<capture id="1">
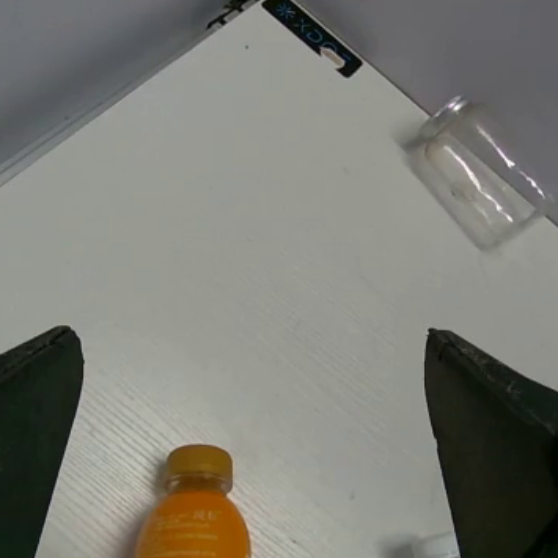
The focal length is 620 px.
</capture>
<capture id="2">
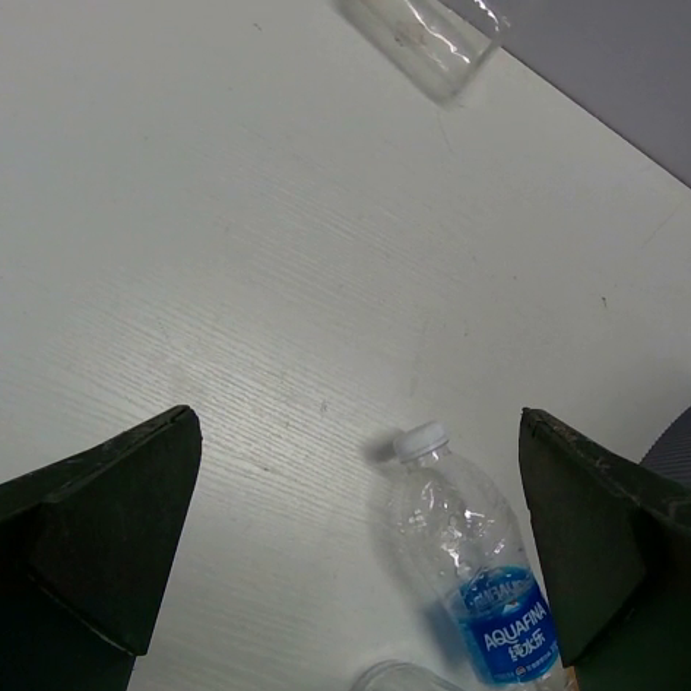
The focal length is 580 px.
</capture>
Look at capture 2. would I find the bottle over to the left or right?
Right.
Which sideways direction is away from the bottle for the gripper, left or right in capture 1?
Right.
